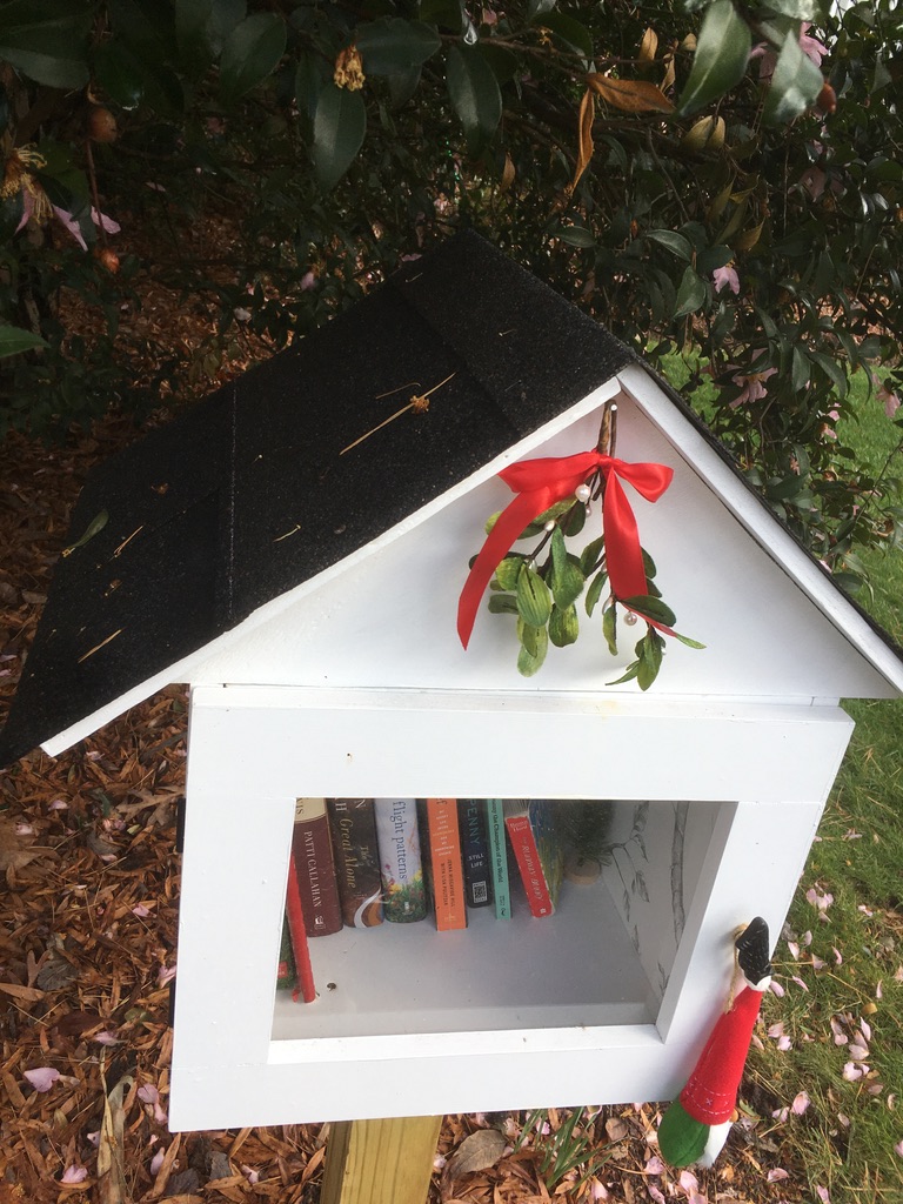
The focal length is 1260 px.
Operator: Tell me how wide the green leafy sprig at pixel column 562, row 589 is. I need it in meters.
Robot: approximately 0.120 meters
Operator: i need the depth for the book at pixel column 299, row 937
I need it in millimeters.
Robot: approximately 887 millimeters
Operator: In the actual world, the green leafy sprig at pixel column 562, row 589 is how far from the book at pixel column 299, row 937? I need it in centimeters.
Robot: approximately 35.9 centimeters
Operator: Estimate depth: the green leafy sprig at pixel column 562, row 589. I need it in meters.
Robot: approximately 0.682 meters
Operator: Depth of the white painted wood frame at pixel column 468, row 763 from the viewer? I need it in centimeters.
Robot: approximately 74.1 centimeters
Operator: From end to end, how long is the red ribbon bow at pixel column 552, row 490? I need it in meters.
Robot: approximately 0.125 meters
